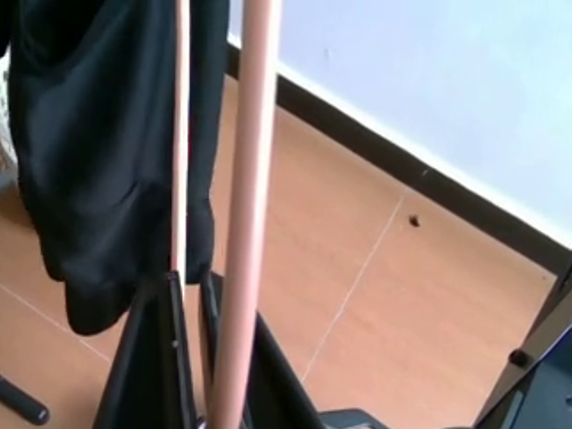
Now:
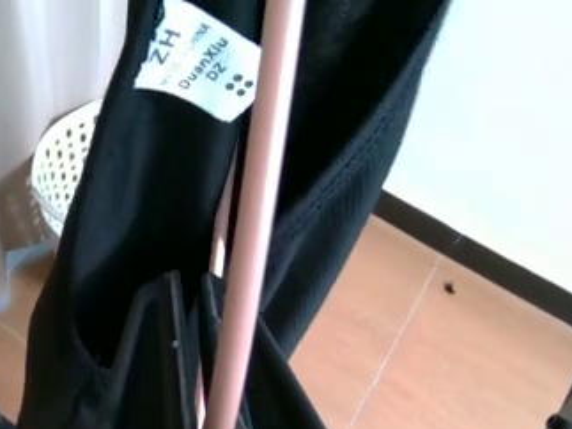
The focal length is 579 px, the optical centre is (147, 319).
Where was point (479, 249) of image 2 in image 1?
[446, 182]
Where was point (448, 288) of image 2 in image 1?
[413, 221]
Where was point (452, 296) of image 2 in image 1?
[417, 230]
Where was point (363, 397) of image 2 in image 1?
[327, 330]
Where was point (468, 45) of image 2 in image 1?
out of view
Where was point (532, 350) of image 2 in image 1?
[491, 282]
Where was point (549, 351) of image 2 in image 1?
[507, 284]
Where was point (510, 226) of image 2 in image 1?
[478, 157]
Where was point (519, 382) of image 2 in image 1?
[477, 313]
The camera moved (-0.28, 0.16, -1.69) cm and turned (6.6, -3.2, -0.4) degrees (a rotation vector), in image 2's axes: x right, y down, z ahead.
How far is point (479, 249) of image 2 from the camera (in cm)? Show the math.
In image 1: (446, 182)
Lens distortion: small
Without the rotation = (446, 182) rotated by (-6.6, 3.2, 0.4) degrees = (482, 250)
Shift in x = 482 - 479 = 3 px, too small to triangulate
Depth ≈ 138.7 cm
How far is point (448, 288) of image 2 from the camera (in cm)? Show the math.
In image 1: (413, 221)
Lens distortion: small
Without the rotation = (413, 221) rotated by (-6.6, 3.2, 0.4) degrees = (450, 289)
Shift in x = 450 - 448 = 2 px, too small to triangulate
Depth ≈ 141.8 cm
